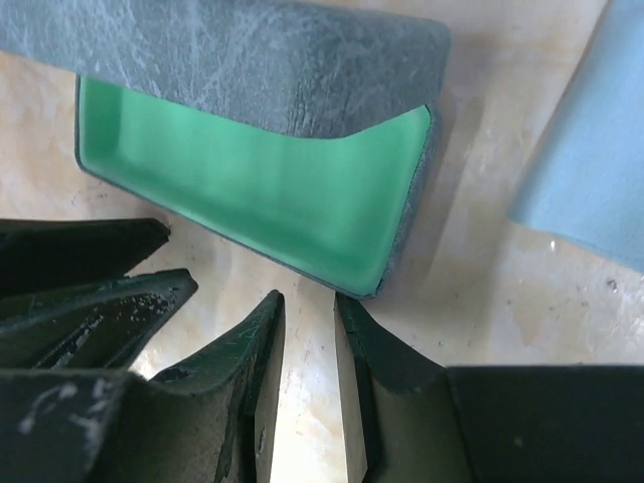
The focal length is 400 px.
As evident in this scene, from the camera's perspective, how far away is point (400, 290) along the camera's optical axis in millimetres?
141

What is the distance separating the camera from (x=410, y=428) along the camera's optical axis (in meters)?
0.050

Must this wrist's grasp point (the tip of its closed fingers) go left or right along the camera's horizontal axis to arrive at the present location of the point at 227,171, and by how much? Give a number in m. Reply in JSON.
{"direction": "left", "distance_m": 0.036}

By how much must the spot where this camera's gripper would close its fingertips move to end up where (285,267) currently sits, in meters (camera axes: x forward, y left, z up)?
(0.014, 0.011, 0.011)

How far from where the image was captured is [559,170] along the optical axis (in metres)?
0.110

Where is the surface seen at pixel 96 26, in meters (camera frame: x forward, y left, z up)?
(0.082, 0.047, 0.046)

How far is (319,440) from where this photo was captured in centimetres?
17.4

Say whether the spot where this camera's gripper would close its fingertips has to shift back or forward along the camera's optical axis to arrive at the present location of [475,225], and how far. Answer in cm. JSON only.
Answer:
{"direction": "back", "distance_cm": 2.5}

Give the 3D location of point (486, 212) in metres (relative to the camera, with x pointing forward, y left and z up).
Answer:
(0.122, -0.051, 0.010)

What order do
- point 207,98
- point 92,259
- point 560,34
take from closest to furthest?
point 207,98
point 560,34
point 92,259

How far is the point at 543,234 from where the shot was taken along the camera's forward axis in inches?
4.54

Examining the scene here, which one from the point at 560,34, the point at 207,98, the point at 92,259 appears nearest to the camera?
the point at 207,98

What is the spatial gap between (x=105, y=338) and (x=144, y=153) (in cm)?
9.3

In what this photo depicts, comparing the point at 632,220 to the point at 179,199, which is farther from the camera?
the point at 179,199

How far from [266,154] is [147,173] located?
7.4 centimetres

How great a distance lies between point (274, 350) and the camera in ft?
0.366

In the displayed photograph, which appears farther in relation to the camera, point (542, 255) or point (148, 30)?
point (542, 255)

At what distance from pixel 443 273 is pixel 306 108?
8.7 cm

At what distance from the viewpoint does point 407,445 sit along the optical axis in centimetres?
5.4

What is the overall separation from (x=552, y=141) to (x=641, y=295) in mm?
49

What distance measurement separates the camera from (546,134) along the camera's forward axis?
110 millimetres

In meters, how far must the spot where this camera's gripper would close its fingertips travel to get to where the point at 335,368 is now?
0.034

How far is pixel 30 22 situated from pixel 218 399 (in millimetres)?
102

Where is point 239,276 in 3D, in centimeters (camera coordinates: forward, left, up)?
(17.5, 3.6, -1.4)

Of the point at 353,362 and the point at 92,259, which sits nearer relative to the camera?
the point at 353,362

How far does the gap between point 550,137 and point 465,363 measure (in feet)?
0.252

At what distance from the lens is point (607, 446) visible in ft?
0.100
